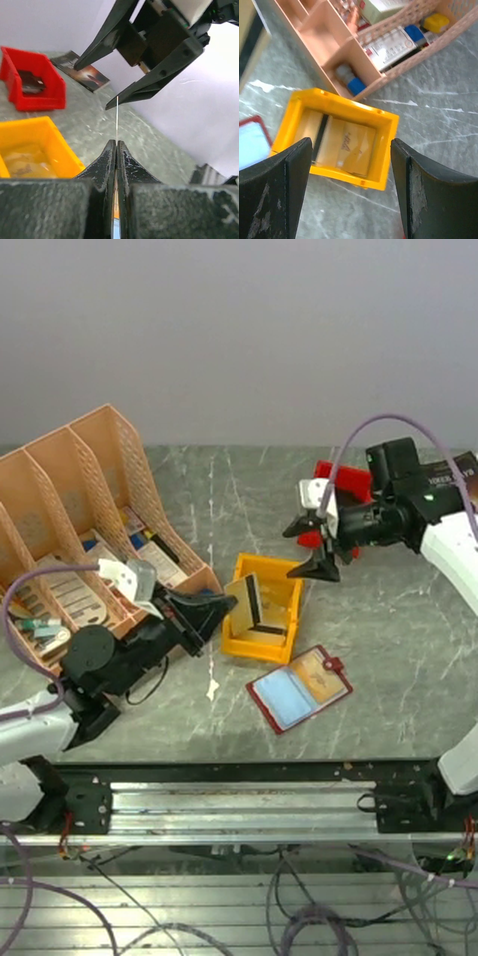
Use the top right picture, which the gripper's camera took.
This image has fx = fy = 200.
Q1. The yellow bin at x=345, y=175: nearer than 10 centimeters to the end effector's fingertips? Yes or no?
A1. No

Q2. The held card at x=243, y=45: nearer than 20 centimeters to the end effector's fingertips? Yes or no?
A2. Yes

